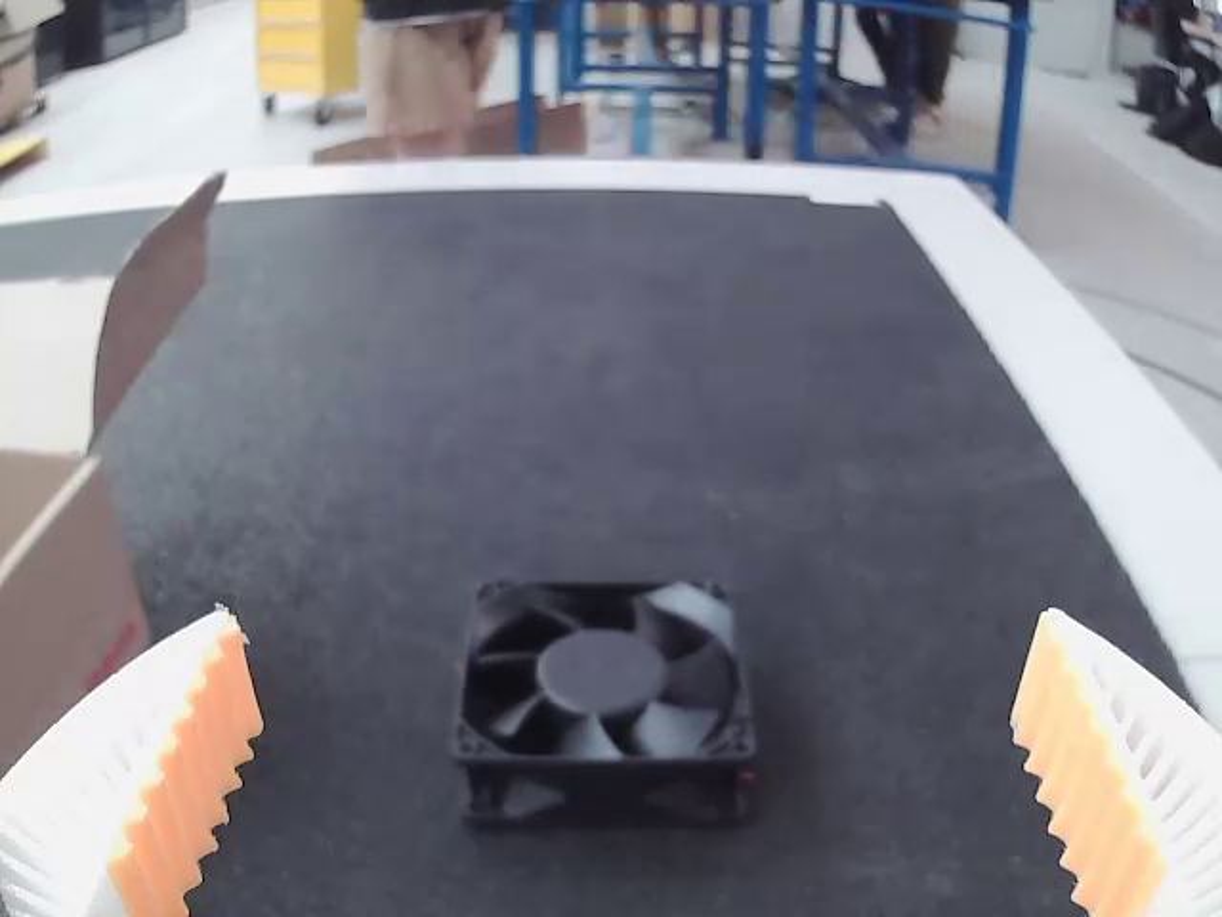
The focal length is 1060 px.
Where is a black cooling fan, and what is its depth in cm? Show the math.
Pixel: (604, 707)
Edge pixels: (461, 703), (749, 703)
Apparent size = 749 - 461 = 288 px
Physical size ≈ 9.3 cm
Depth = focal length · physical size / apparent size = 1060 · 9.3 / 288 = 34.2 cm
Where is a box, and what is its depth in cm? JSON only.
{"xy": [79, 339], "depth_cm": 39.6}
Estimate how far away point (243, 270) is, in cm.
76.4
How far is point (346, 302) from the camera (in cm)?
69.8
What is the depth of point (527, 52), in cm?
282.2
